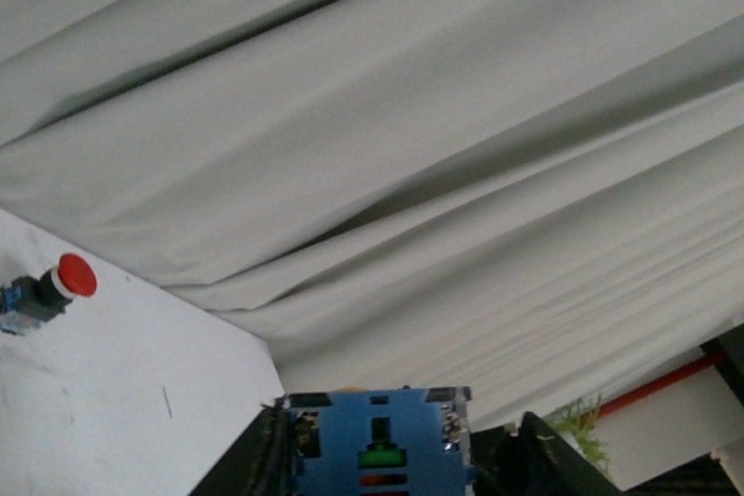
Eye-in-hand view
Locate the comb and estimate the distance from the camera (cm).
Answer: Not in frame.
